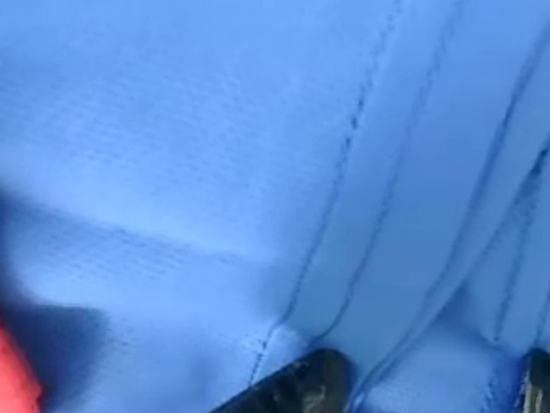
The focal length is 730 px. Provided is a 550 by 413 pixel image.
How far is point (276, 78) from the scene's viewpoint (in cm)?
11.0

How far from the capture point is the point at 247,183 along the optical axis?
11.3 centimetres

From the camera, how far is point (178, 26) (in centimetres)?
10.8

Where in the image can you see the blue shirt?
(337, 108)

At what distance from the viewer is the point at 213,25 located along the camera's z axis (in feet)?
0.353
